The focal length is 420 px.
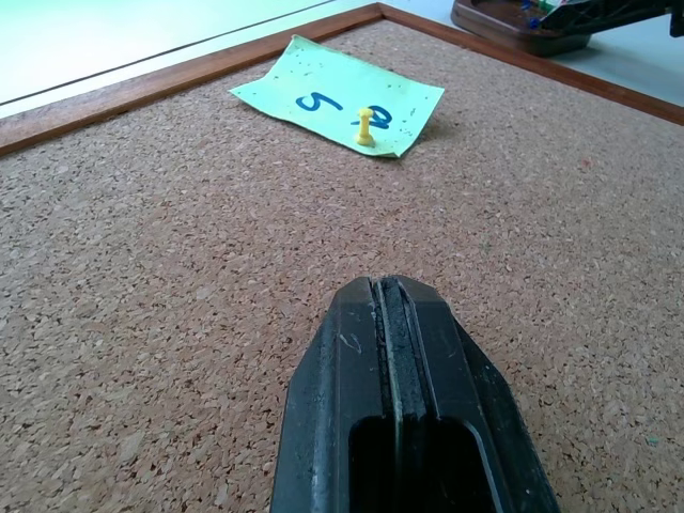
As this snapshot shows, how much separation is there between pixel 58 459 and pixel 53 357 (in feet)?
0.078

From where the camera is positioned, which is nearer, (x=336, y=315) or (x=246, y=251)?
(x=336, y=315)

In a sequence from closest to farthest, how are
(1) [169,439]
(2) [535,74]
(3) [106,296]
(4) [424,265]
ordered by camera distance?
1. (1) [169,439]
2. (3) [106,296]
3. (4) [424,265]
4. (2) [535,74]

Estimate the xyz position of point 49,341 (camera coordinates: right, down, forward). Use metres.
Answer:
(-0.069, 0.019, 0.096)

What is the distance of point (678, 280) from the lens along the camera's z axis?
134 mm

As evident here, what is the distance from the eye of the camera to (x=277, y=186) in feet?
0.472

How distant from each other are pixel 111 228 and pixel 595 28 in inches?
12.91

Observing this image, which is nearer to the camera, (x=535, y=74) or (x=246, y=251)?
(x=246, y=251)

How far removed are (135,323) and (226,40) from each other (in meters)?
0.224

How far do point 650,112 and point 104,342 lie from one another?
274 mm

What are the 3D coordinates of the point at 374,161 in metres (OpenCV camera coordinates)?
(0.012, -0.038, 0.161)

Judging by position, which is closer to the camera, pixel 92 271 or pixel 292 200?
pixel 92 271

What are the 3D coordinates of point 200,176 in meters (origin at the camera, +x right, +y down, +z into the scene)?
(-0.049, -0.029, 0.143)

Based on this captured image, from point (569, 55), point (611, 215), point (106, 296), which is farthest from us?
point (569, 55)

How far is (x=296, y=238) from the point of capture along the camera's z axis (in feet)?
0.419

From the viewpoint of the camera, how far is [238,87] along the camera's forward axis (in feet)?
0.609

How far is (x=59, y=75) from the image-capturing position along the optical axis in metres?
0.205

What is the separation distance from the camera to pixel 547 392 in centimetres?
10.1

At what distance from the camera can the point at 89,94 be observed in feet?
0.549

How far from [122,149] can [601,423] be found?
16.9 centimetres

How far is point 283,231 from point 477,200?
71mm

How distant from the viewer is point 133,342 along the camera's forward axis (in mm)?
98

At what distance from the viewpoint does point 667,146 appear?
19.7 centimetres
